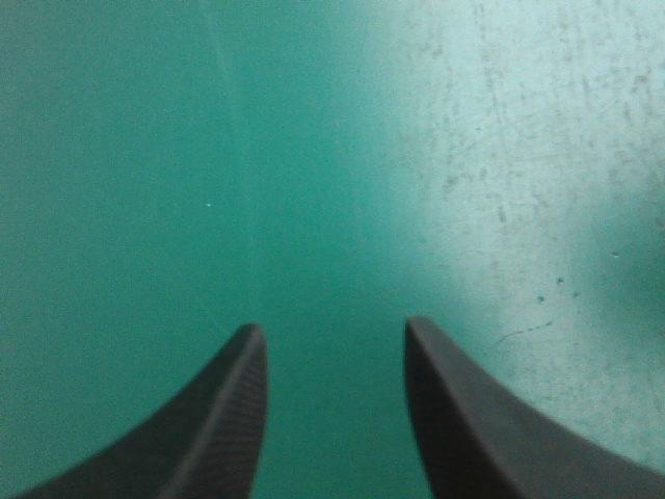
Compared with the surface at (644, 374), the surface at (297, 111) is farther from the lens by 6.3 cm.
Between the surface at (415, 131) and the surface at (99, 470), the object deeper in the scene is the surface at (415, 131).
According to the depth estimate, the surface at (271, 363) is 30.4 cm from the camera.
